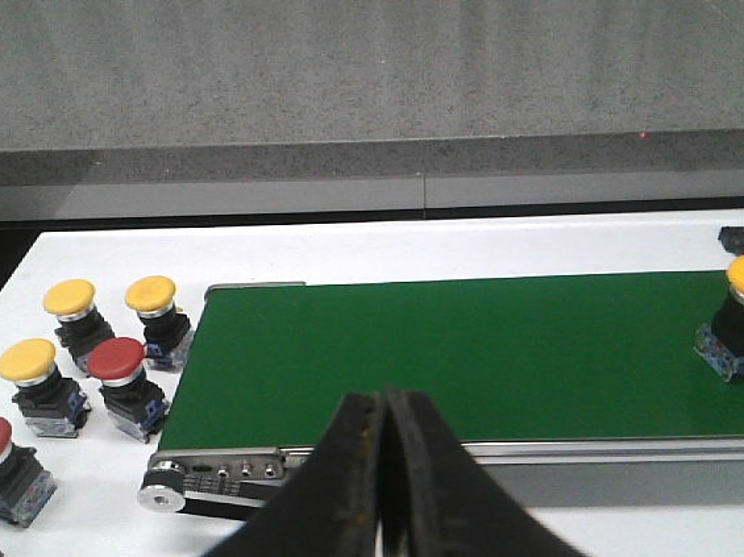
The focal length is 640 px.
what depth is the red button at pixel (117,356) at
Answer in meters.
About 0.447 m
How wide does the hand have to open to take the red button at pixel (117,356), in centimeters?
About 3.7 cm
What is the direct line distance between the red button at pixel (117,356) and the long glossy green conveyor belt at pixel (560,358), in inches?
About 11.9 in
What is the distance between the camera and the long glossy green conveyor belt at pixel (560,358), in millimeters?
About 432 mm
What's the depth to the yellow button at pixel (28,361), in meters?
About 0.448 m
